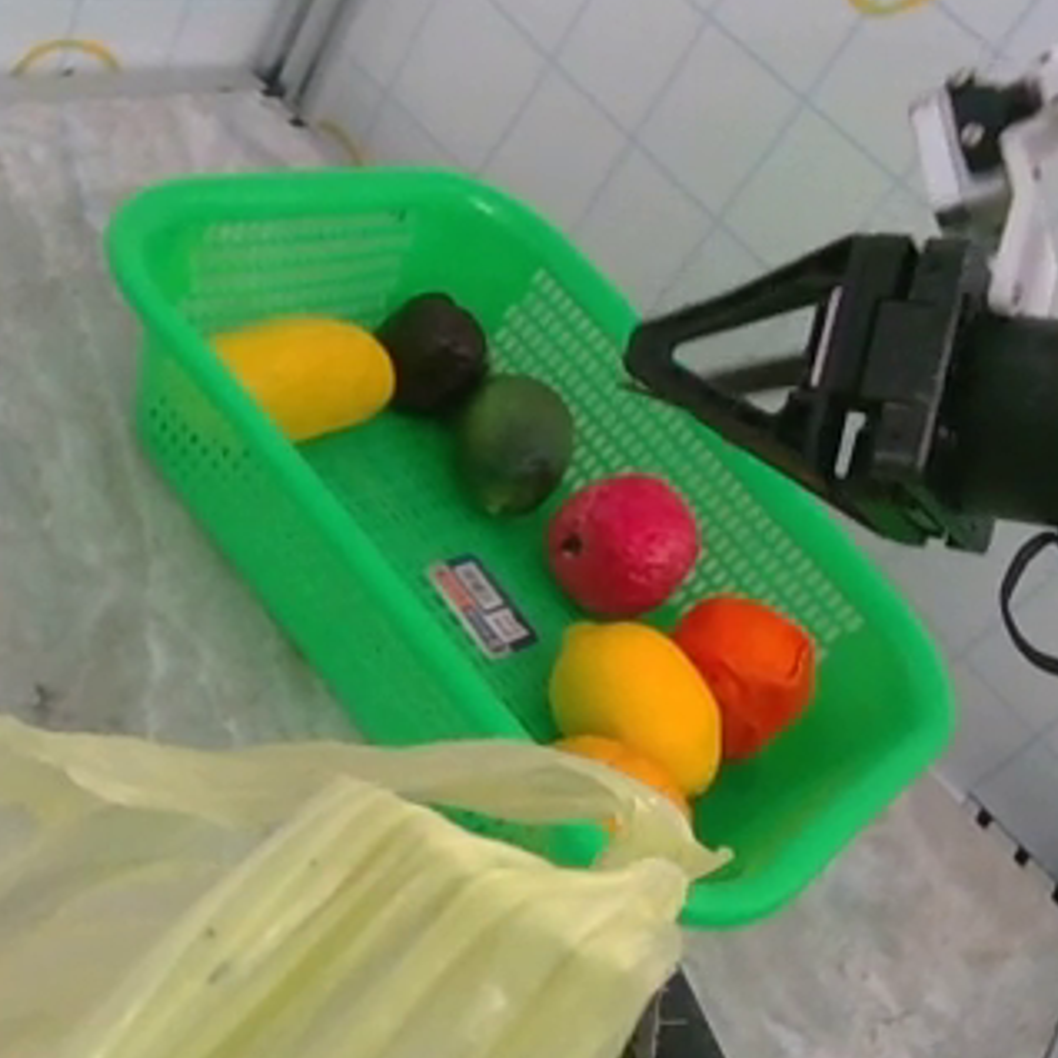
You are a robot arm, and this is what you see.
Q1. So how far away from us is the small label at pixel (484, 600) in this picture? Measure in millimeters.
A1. 608 millimeters

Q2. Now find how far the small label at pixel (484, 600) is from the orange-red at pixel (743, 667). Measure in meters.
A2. 0.124 meters

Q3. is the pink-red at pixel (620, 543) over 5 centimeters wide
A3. yes

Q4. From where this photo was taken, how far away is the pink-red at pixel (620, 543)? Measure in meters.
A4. 0.605 meters

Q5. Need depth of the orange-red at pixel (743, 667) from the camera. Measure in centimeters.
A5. 58.1 centimeters

